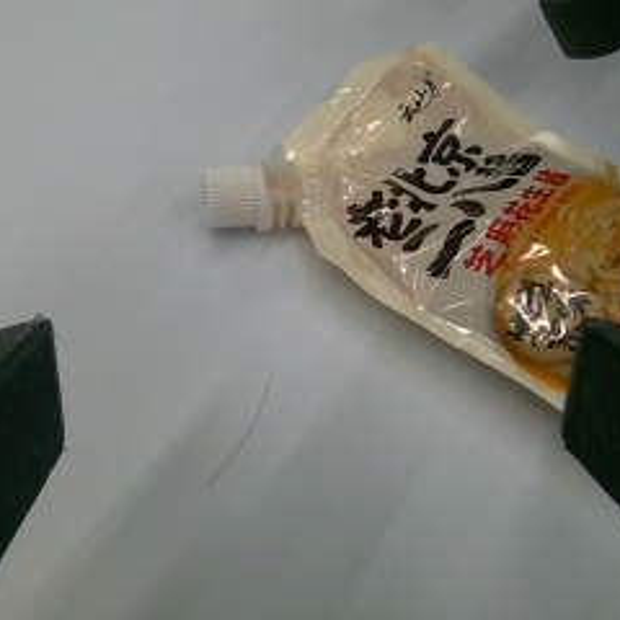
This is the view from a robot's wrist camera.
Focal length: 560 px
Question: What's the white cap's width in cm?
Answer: about 1.9 cm

